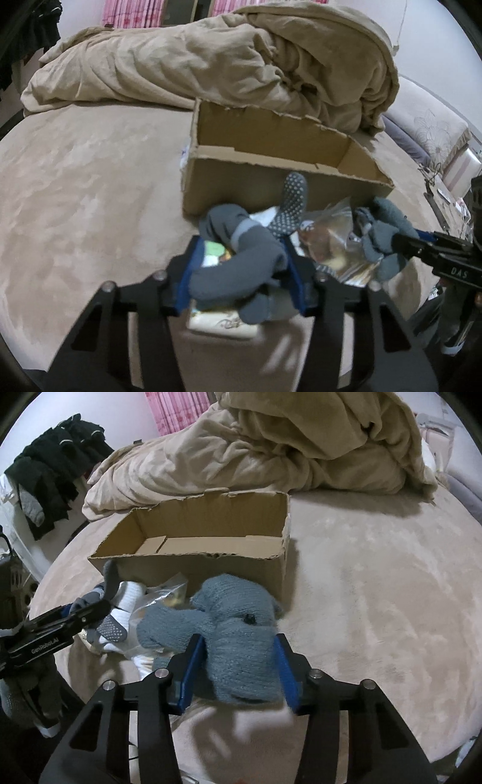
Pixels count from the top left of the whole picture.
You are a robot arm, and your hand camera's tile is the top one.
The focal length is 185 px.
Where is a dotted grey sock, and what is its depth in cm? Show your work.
Pixel: (292, 196)
Endpoints: (280, 202), (304, 211)
Size in the image = sqrt((304 - 280)^2 + (211 - 202)^2) = 26 px
True size: about 1.8 cm
Depth = focal length * true size / size in the image = 185 * 1.8 / 26 = 12.8 cm
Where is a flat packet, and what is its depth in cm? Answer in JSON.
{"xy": [222, 324], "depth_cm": 9.3}
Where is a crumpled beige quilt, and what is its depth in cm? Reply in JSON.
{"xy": [241, 60], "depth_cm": 28.7}
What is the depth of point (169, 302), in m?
0.065
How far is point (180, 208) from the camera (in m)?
0.165
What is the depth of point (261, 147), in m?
0.250
